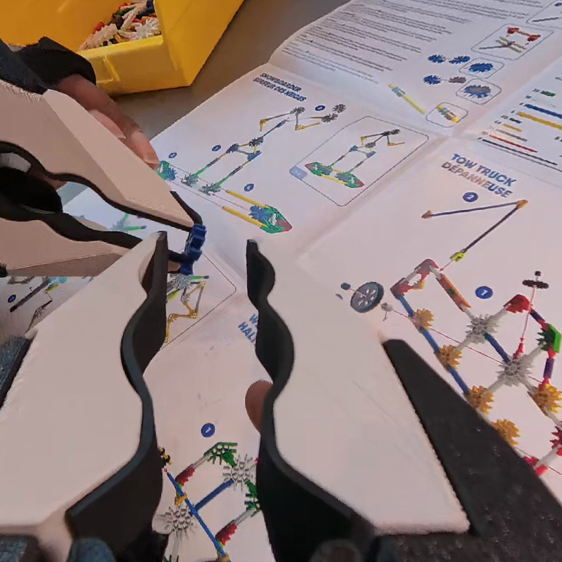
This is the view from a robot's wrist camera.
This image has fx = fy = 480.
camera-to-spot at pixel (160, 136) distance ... 0.381 meters.
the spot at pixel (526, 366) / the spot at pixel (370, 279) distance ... 0.076 meters.
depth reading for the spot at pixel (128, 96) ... 0.442 meters.
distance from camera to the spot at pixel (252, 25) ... 0.455 meters.
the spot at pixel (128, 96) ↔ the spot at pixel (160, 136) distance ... 0.098 meters.
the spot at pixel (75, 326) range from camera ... 0.092 meters.
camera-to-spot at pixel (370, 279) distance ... 0.248 meters.
